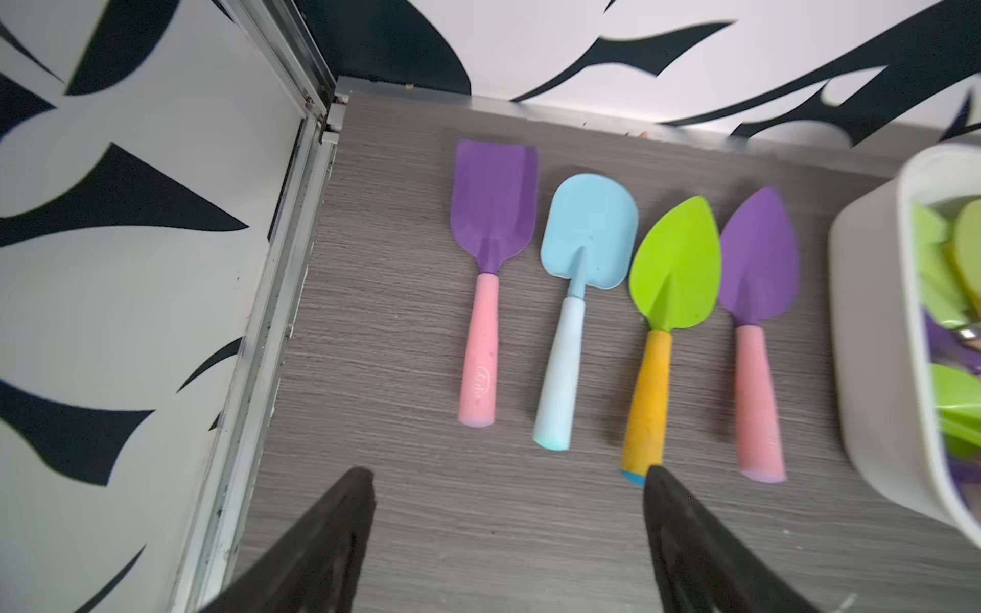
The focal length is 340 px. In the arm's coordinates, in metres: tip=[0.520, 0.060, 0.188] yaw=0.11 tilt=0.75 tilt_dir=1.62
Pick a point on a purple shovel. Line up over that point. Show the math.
Purple shovel: at (495, 177)
Going straight down, the gripper lands at: (488, 434)
Error right in the picture ≈ 0.003 m
Error up in the picture ≈ 0.184 m
Picture right, in the arm's axes = (cos(yaw), sin(yaw)) = (cos(0.11), sin(0.11)) = (0.994, 0.110)
Picture up, in the arm's axes = (-sin(yaw), cos(yaw)) = (-0.110, 0.994)
Move = error right * picture right + error up * picture up = 0.003 * (0.994, 0.110) + 0.184 * (-0.110, 0.994) = (-0.017, 0.183) m
Target = tip + move = (0.520, 0.060) + (-0.017, 0.183) = (0.503, 0.243) m
Distance to move = sqrt((-0.017)^2 + 0.183^2) = 0.184 m
Already lined up (within 0.02 m)? 0.184 >= 0.02, so no
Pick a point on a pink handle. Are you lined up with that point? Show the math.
Pink handle: at (757, 426)
Going straight down, the gripper lands at: (488, 434)
Error right in the picture ≈ 0.186 m
Error up in the picture ≈ 0.006 m
Picture right, in the arm's axes = (cos(yaw), sin(yaw)) = (cos(0.11), sin(0.11)) = (0.994, 0.110)
Picture up, in the arm's axes = (-sin(yaw), cos(yaw)) = (-0.110, 0.994)
Move = error right * picture right + error up * picture up = 0.186 * (0.994, 0.110) + 0.006 * (-0.110, 0.994) = (0.184, 0.026) m
Target = tip + move = (0.520, 0.060) + (0.184, 0.026) = (0.704, 0.086) m
Distance to move = sqrt(0.184^2 + 0.026^2) = 0.186 m
Lined up (within 0.02 m)? 0.186 >= 0.02, so no
